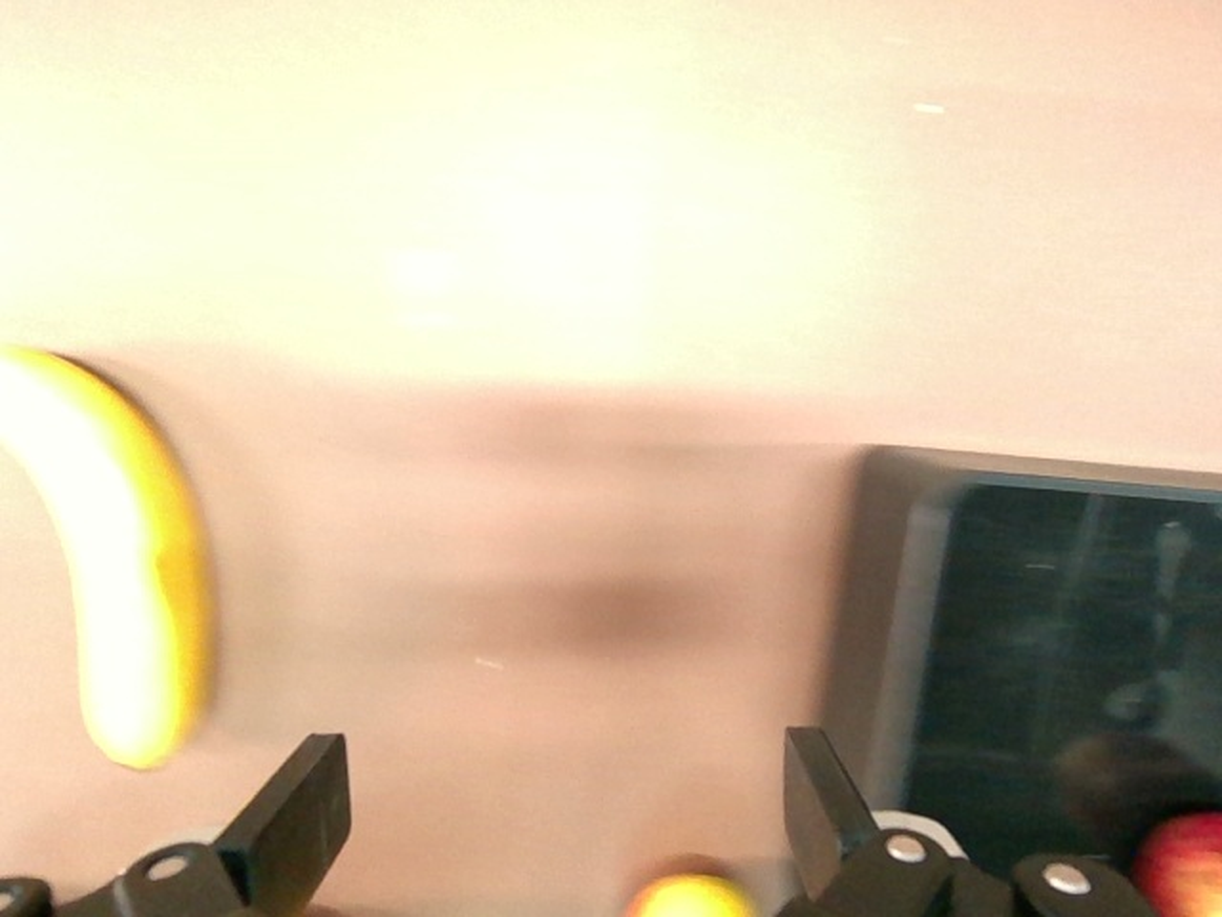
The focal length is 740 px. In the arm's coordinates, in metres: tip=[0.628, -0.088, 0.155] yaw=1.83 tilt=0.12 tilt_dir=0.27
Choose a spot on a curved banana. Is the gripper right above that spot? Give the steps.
Curved banana: pixel (126, 574)
Going straight down, the gripper lands at: (592, 531)
Error right in the image: about -0.183 m
Error up in the image: about -0.003 m
Image right, in the arm's axes = (cos(yaw), sin(yaw)) = (cos(1.83), sin(1.83)) = (-0.256, 0.967)
Image up, in the arm's axes = (-sin(yaw), cos(yaw)) = (-0.967, -0.256)
Move = error right * image right + error up * image up = -0.183 * (-0.256, 0.967) + (-0.003) * (-0.967, -0.256) = (0.050, -0.176) m
Target = tip + move = (0.628, -0.088) + (0.050, -0.176) = (0.678, -0.264) m
Distance to move = sqrt(0.050^2 + (-0.176)^2) = 0.183 m
Lined up (within 0.02 m)? 0.183 >= 0.02, so no
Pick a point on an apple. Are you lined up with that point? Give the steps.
Apple: pixel (1188, 860)
Going straight down, the gripper lands at: (592, 531)
Error right in the image: about 0.264 m
Error up in the image: about -0.153 m
Image right, in the arm's axes = (cos(yaw), sin(yaw)) = (cos(1.83), sin(1.83)) = (-0.256, 0.967)
Image up, in the arm's axes = (-sin(yaw), cos(yaw)) = (-0.967, -0.256)
Move = error right * image right + error up * image up = 0.264 * (-0.256, 0.967) + (-0.153) * (-0.967, -0.256) = (0.080, 0.294) m
Target = tip + move = (0.628, -0.088) + (0.080, 0.294) = (0.708, 0.206) m
Distance to move = sqrt(0.080^2 + 0.294^2) = 0.305 m
Lined up (within 0.02 m)? 0.305 >= 0.02, so no
